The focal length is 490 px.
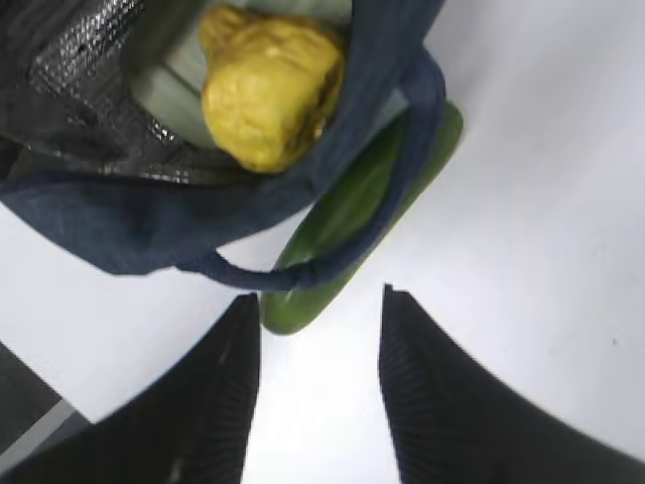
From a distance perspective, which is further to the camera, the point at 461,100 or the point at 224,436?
the point at 461,100

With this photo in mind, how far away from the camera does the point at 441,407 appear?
0.073 m

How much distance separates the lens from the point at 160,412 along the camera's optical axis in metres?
0.072

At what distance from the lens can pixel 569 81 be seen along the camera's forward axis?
0.299m

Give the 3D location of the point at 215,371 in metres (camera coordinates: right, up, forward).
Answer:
(-0.018, -0.025, 0.083)

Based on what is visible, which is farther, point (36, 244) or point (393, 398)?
point (36, 244)

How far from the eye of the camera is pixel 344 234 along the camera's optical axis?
0.912 feet

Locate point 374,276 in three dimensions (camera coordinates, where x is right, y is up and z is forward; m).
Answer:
(0.032, -0.035, 0.320)

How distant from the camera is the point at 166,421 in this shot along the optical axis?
69 mm

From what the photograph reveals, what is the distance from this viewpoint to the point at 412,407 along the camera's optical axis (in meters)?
0.091

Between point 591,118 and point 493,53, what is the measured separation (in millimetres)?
70

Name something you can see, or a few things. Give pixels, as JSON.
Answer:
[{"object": "strap handle", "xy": [303, 267]}]

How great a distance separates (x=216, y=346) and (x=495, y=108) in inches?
10.50

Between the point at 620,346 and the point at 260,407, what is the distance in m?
0.227

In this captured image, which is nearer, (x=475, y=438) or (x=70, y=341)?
(x=475, y=438)

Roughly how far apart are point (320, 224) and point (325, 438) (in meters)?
0.148

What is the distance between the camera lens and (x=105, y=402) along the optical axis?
35.6cm

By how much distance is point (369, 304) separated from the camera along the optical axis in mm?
321
